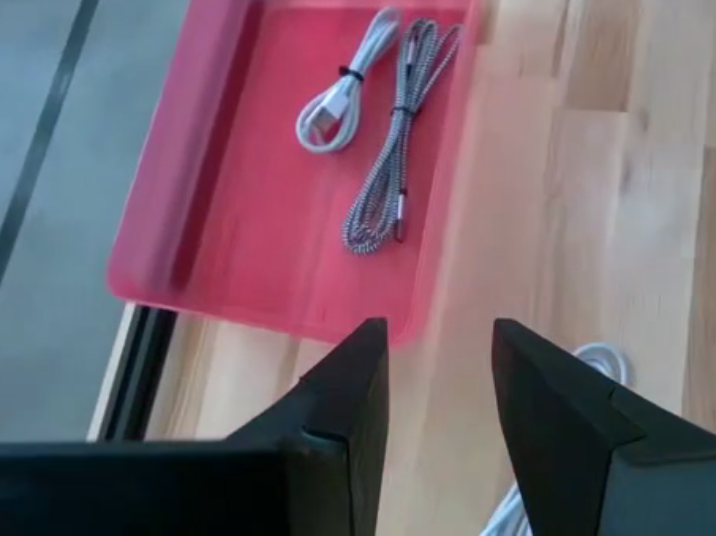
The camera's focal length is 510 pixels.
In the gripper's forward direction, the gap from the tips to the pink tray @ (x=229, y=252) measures 23.1 cm.
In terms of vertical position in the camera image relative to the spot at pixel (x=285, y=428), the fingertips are further up.
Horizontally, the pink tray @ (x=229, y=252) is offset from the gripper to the left.
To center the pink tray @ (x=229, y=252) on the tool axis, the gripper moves 13.1 cm to the left and 6.1 cm down.
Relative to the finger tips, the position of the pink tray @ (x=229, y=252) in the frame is higher.
